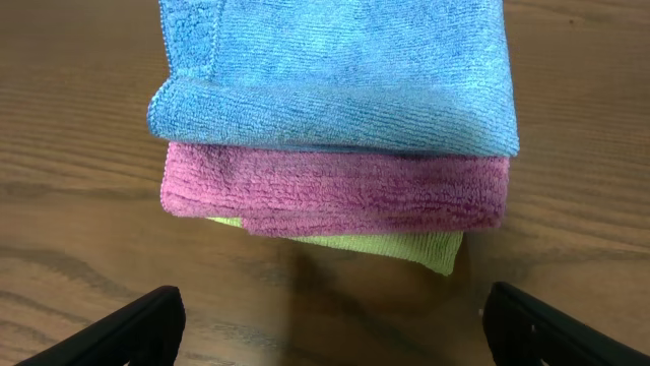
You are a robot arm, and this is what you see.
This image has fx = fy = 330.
### Placing a thin print of this photo face down on a lightbox and looking down through the paper, which side would the yellow-green cloth located at 430,249 appear on: left or right?
left

### To get the yellow-green cloth located at 430,249 out of the picture by the shortest sideways route, do I slide it left or right?
right

